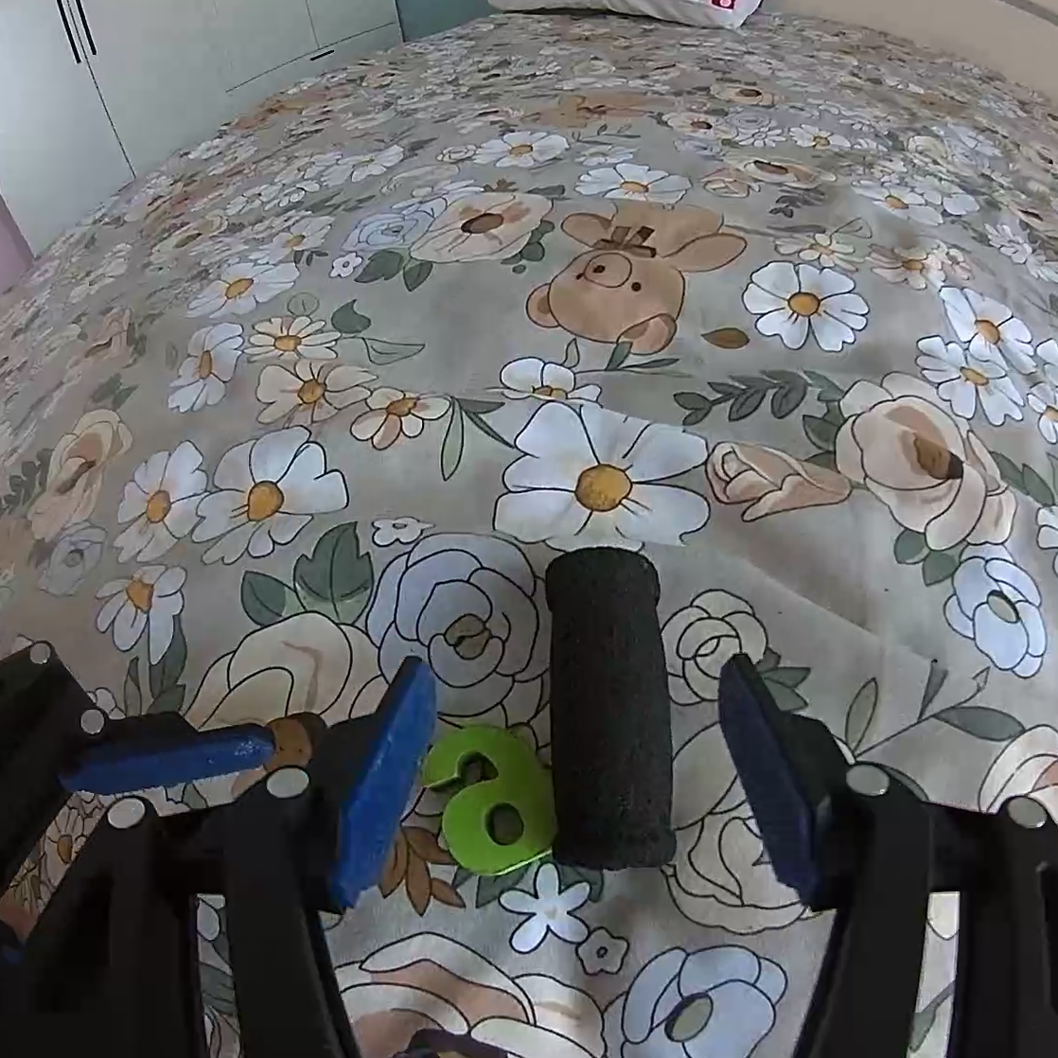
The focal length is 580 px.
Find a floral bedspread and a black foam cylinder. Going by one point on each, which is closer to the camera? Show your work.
Floral bedspread: pixel (770, 285), depth ≈ 26.7 cm
Black foam cylinder: pixel (608, 713), depth ≈ 13.7 cm
Comparison: 13.7 < 26.7
Answer: black foam cylinder
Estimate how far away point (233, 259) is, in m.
0.344
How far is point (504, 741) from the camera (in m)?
0.156
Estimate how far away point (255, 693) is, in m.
0.166
